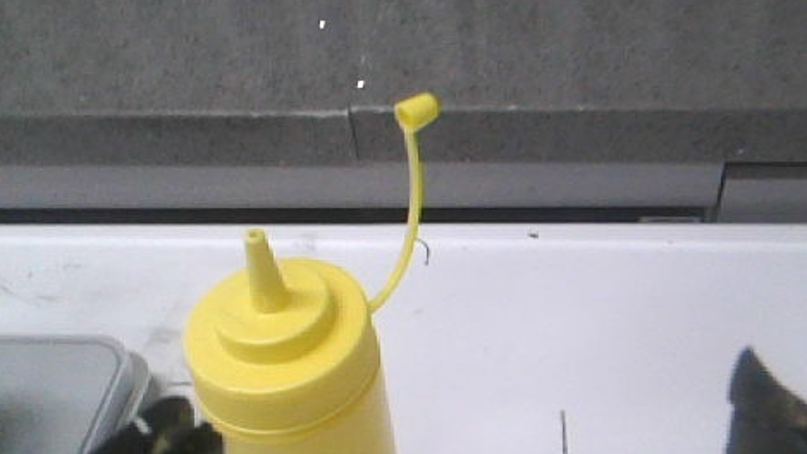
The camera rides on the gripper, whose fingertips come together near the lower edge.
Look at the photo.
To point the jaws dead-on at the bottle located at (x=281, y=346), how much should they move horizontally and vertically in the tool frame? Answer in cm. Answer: 5.5 centimetres to the left, 5.5 centimetres down
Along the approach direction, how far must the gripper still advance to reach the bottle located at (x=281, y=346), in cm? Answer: 12.9 centimetres
